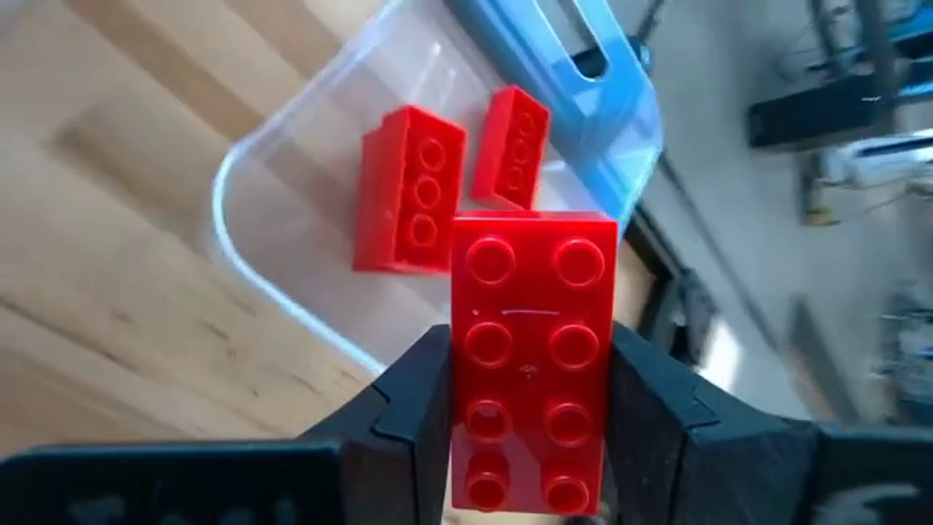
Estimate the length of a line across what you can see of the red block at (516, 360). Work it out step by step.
Real size ≈ 2.9 cm
Edge pixels: (454, 357), (607, 365)
Apparent size = √((607 − 454)² + (365 − 357)²) = 153 px
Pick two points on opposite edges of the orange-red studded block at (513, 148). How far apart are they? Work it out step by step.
Real size ≈ 3.5 cm
Edge pixels: (482, 142), (542, 154)
Apparent size = √((542 − 482)² + (154 − 142)²) = 61 px
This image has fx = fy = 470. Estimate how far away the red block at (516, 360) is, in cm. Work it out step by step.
Distance = focal length × real size ÷ apparent size = 470 × 2.9 ÷ 153 = 8.9 cm
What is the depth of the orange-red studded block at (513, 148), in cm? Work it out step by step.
Distance = focal length × real size ÷ apparent size = 470 × 3.5 ÷ 61 = 27.0 cm
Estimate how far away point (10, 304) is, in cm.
14.7
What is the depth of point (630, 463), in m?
0.077
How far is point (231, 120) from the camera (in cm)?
18.9
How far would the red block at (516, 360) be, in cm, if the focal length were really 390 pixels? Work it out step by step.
Distance = focal length × real size ÷ apparent size = 390 × 2.9 ÷ 153 = 7.4 cm
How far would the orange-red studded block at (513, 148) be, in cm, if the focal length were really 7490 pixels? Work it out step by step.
Distance = focal length × real size ÷ apparent size = 7490 × 3.5 ÷ 61 = 429.8 cm
